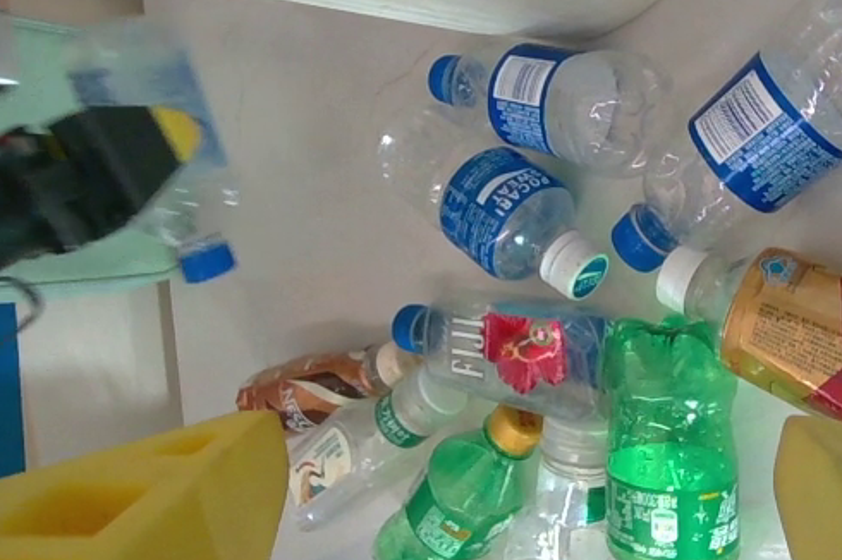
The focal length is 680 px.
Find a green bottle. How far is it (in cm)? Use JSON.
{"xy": [672, 517], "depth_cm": 28.7}
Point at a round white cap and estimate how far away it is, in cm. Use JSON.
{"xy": [676, 273], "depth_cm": 30.4}
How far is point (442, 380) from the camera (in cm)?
38.8
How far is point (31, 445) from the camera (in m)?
0.680
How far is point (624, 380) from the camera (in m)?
0.312
